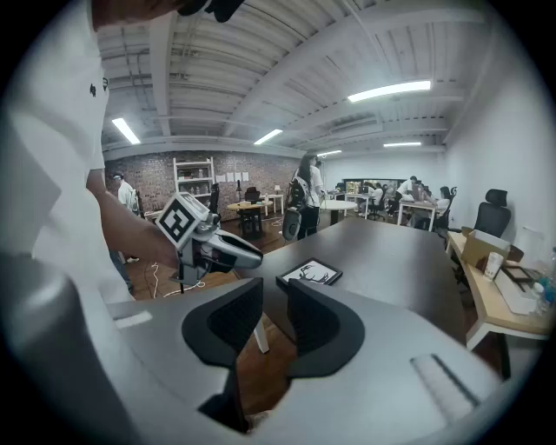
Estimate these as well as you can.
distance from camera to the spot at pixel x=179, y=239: 0.6 ft.
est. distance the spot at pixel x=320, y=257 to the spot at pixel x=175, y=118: 11.6 ft.
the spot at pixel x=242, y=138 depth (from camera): 11.5 ft.
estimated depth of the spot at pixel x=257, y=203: 7.8 ft.
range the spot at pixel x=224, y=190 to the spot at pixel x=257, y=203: 5.3 ft.
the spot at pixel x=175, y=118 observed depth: 6.3 ft.
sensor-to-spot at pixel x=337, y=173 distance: 16.4 ft.
